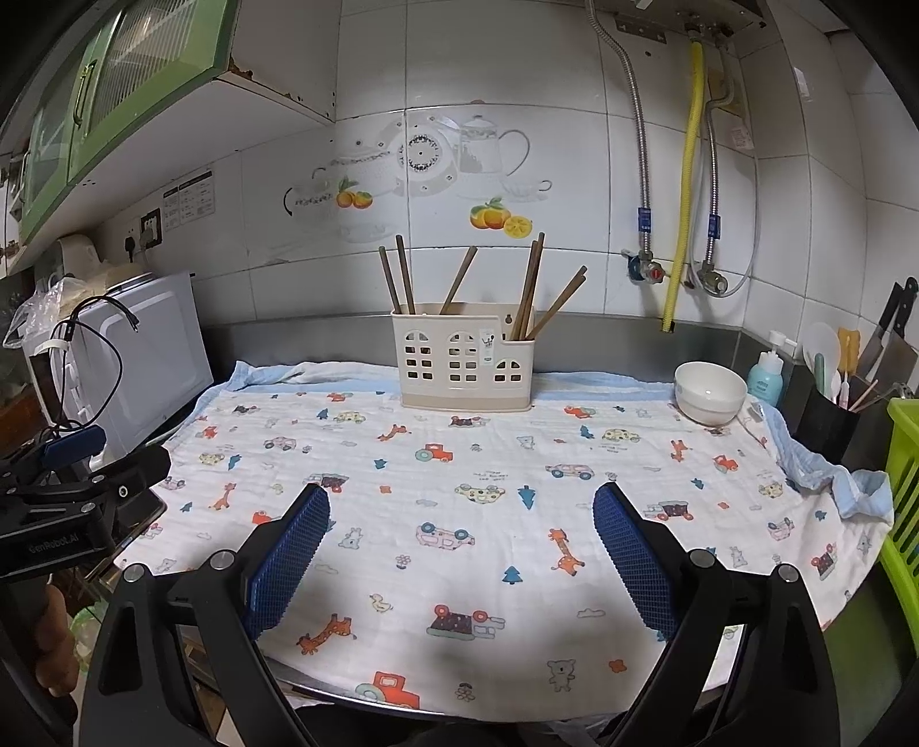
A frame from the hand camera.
Question: Q: distance between the white bowl at (x=713, y=382) and the ribbed metal hose at (x=646, y=180)? Tell me briefly.
Answer: approx 0.345 m

Question: Is the breadth of the cream plastic holder smaller than 0.087 m? Yes or no?
Answer: no

